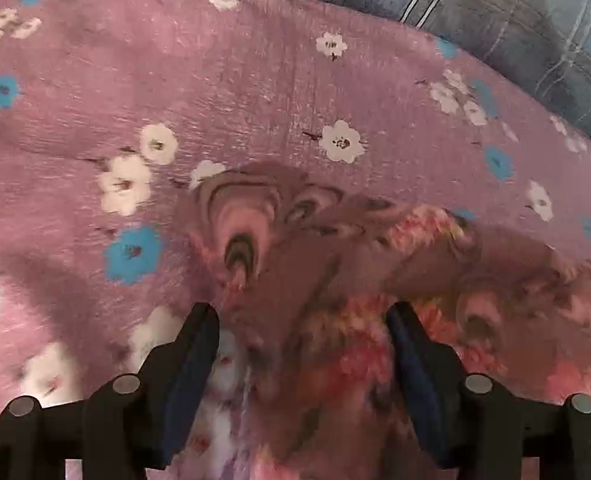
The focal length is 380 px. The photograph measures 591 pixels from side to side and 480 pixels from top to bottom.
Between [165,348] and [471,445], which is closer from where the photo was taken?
[471,445]

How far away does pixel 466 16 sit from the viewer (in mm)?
230

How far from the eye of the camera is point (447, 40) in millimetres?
249

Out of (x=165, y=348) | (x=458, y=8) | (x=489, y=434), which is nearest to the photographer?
(x=489, y=434)

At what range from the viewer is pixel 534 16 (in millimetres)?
220

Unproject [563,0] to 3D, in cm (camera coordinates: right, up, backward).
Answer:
(22.0, 19.4, -20.3)

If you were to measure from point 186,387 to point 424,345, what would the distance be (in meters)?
0.061

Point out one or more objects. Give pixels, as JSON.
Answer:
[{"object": "pink flowered bed cover", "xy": [74, 88]}]

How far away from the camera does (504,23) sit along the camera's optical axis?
0.756 ft

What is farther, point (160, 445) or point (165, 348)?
point (165, 348)

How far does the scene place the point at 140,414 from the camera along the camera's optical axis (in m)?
0.069

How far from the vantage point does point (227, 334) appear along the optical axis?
12.0 cm

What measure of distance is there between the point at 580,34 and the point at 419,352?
33.0 cm

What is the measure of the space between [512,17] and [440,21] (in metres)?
0.065

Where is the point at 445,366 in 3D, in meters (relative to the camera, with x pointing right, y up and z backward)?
(0.036, -0.032, -0.083)

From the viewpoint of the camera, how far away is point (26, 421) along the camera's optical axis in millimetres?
59

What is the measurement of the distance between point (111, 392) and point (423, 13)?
0.292 m

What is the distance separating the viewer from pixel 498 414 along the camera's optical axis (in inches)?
2.46
